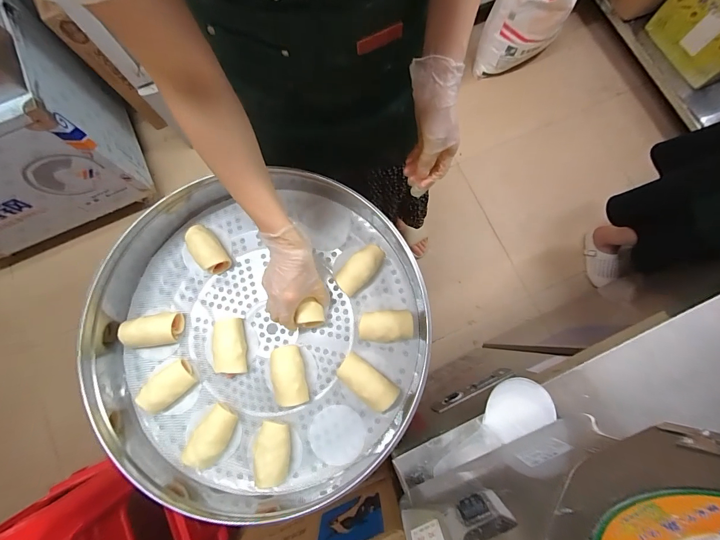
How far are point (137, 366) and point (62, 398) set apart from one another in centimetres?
103.9

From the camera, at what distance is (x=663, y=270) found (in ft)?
2.891

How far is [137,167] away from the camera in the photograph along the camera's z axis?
114.3 cm

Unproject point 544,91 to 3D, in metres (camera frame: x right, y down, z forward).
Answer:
(0.865, -0.837, 1.539)

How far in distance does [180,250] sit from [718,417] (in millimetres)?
822

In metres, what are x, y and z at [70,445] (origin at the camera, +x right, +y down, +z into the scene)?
(-1.046, 0.632, 1.184)

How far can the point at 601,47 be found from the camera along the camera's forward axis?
1.411m

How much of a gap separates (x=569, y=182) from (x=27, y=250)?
2118 mm

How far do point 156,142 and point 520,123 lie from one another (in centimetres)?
162.1

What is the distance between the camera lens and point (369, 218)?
59.5 cm

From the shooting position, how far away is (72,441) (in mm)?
1193

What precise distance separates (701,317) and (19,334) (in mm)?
1976

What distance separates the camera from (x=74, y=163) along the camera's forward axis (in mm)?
949

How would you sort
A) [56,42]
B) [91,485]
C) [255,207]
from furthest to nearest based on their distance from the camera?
[56,42], [91,485], [255,207]

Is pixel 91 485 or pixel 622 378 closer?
pixel 622 378

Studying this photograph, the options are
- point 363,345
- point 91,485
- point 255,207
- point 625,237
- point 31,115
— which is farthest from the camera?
point 625,237

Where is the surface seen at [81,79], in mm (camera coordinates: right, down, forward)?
(-862, -589, 1016)

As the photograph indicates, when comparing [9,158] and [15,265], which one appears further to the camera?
[15,265]

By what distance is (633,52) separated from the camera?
1.350 meters

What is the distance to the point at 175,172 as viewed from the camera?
133.9cm

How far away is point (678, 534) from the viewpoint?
0.181 meters

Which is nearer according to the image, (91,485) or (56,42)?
(91,485)

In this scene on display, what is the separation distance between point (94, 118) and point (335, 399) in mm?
1128
